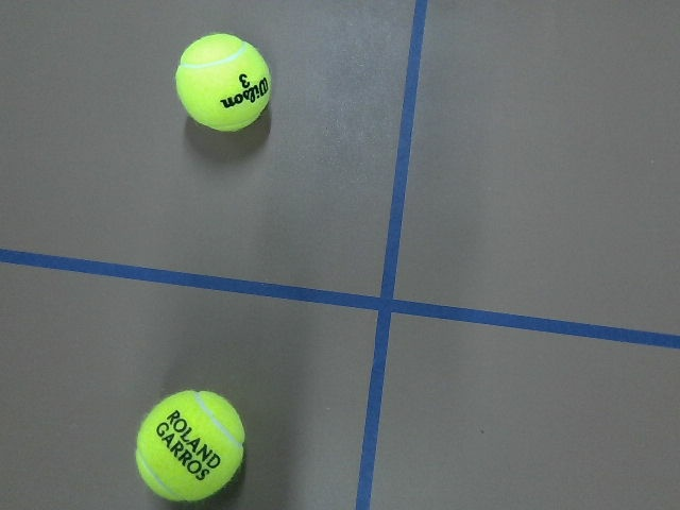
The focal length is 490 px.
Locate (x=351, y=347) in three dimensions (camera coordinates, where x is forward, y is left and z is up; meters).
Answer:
(0.375, -0.008, -0.072)

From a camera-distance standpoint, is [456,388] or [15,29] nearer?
[456,388]

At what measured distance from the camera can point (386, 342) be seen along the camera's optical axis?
376 millimetres

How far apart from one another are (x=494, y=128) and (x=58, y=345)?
384 millimetres

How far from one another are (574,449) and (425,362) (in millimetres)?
127

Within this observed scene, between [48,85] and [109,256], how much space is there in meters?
0.156

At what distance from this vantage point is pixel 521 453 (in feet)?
1.194

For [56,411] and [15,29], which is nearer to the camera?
[56,411]

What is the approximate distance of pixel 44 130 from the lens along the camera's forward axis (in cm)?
39.9

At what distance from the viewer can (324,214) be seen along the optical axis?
391 millimetres

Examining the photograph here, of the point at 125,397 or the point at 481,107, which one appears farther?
the point at 481,107

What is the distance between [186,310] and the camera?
1.238ft

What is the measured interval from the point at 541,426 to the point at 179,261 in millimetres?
303

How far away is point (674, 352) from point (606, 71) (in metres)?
0.236

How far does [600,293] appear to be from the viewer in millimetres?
384

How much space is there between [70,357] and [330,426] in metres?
0.204

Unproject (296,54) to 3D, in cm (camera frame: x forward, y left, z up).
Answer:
(41.2, 3.6, 16.7)

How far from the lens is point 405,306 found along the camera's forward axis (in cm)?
38.0

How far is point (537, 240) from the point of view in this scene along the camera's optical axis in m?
0.390

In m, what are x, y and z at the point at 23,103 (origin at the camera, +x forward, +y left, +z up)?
(0.402, 0.261, 0.123)

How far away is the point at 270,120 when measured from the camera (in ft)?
1.320
